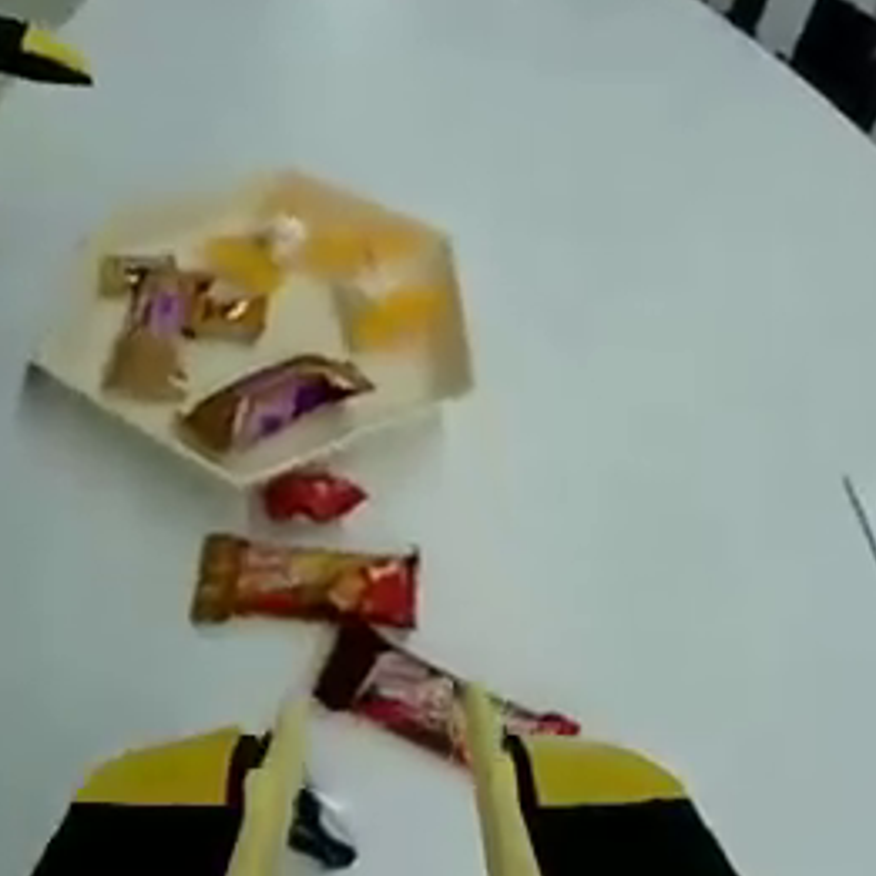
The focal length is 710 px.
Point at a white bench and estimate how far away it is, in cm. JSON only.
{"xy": [736, 481], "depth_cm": 35.1}
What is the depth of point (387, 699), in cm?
23.6
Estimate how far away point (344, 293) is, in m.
0.370
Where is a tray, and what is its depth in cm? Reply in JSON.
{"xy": [438, 354], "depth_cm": 34.6}
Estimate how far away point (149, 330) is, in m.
0.312
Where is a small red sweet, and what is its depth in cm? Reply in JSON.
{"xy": [313, 495], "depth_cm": 28.1}
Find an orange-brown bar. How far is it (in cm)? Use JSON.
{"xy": [303, 582], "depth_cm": 26.0}
